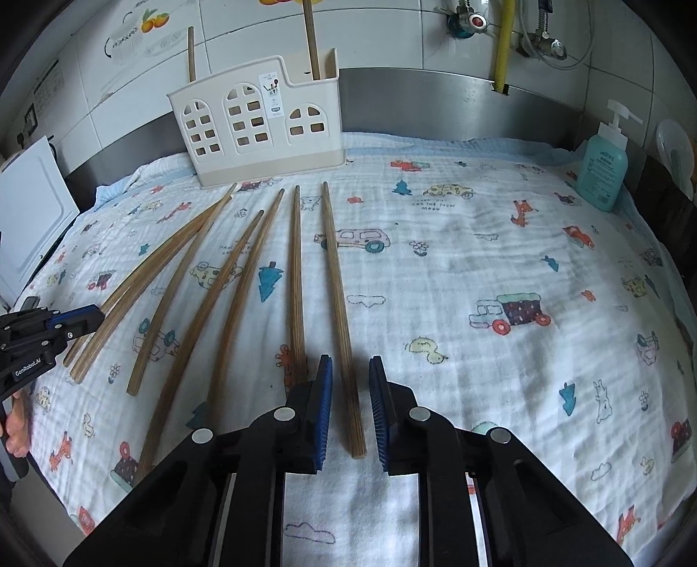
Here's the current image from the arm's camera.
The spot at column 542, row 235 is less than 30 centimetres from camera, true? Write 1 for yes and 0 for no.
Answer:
1
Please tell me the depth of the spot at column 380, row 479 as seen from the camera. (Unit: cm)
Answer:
9.4 centimetres or so.
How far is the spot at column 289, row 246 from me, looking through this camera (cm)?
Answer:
The spot at column 289, row 246 sits about 19.2 centimetres away.
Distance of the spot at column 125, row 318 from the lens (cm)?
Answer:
Somewhere near 16.2 centimetres.
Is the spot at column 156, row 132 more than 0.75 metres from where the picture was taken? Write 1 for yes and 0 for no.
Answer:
0
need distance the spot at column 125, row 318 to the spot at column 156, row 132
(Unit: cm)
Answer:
It's about 38.4 centimetres.
